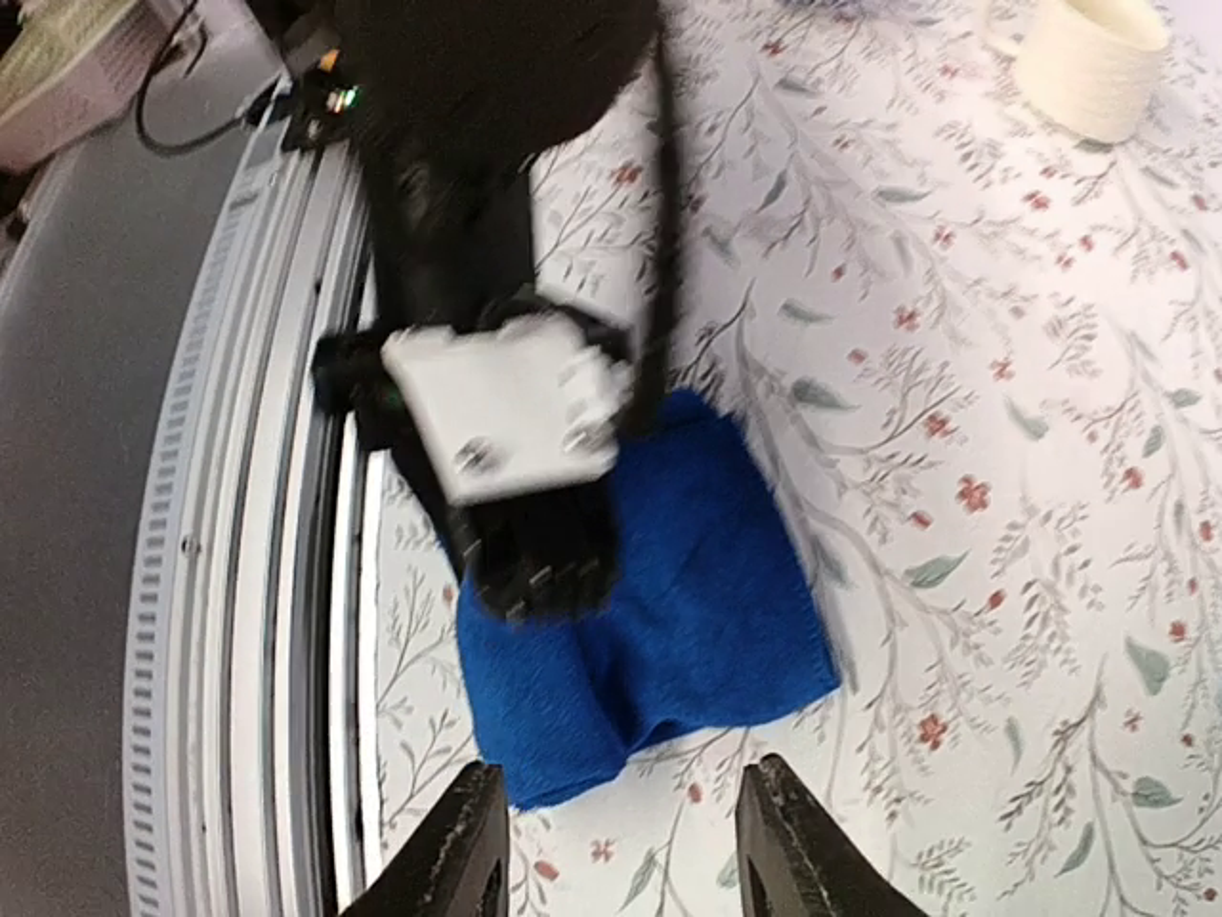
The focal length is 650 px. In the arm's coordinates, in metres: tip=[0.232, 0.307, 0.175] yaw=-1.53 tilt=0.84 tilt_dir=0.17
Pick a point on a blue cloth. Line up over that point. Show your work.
Blue cloth: pixel (707, 639)
Where the gripper would land: (682, 737)
Error right in the picture ≈ 0.012 m
Error up in the picture ≈ 0.039 m
Picture right, in the arm's axes = (cos(yaw), sin(yaw)) = (cos(-1.53), sin(-1.53)) = (0.041, -0.999)
Picture up, in the arm's axes = (-sin(yaw), cos(yaw)) = (0.999, 0.041)
Move = error right × picture right + error up × picture up = 0.012 × (0.041, -0.999) + 0.039 × (0.999, 0.041) = (0.039, -0.010) m
Target = tip + move = (0.232, 0.307) + (0.039, -0.010) = (0.271, 0.297) m
Distance to move = √(0.039² + (-0.010)²) = 0.040 m
Lined up before moving (within 0.02 m)? 0.040 ≥ 0.02, so no
